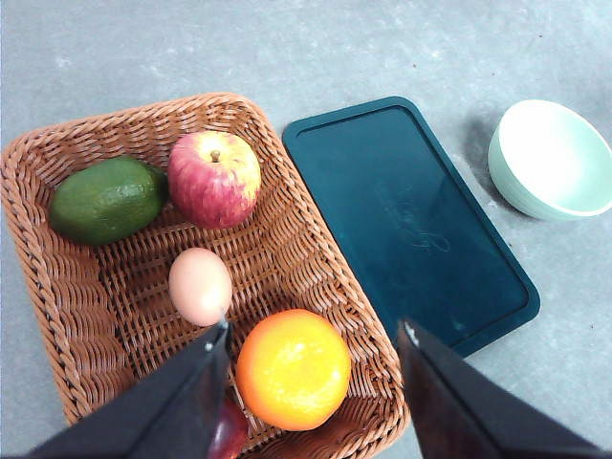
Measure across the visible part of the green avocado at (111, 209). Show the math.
Real size ≈ 5.5 cm
Edges: (93, 165), (123, 236)
Size in the image = sqrt((123 - 93)^2 + (236 - 165)^2) = 77 px
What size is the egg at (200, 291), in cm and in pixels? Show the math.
Real size ≈ 5.6 cm
Edges: (200, 248), (200, 325)
Size in the image = 325 - 248 = 77 px
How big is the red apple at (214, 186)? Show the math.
Real size ≈ 7.5 cm
Edges: (214, 131), (214, 228)
Size in the image = 228 - 131 = 97 px
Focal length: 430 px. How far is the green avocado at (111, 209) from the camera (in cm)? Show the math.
Depth = focal length * real size / size in the image = 430 * 5.5 / 77 = 30.7 cm
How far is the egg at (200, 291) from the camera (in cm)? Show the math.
Depth = focal length * real size / size in the image = 430 * 5.6 / 77 = 31.3 cm
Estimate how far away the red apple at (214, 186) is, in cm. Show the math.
Depth = focal length * real size / size in the image = 430 * 7.5 / 97 = 33.2 cm
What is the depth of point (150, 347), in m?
0.322
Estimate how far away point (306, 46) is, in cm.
50.5
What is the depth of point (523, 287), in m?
0.422
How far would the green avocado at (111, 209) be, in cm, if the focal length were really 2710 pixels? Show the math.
Depth = focal length * real size / size in the image = 2710 * 5.5 / 77 = 193.6 cm
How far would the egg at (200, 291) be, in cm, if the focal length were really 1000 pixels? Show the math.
Depth = focal length * real size / size in the image = 1000 * 5.6 / 77 = 72.7 cm
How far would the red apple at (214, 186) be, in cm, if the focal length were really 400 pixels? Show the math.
Depth = focal length * real size / size in the image = 400 * 7.5 / 97 = 30.9 cm
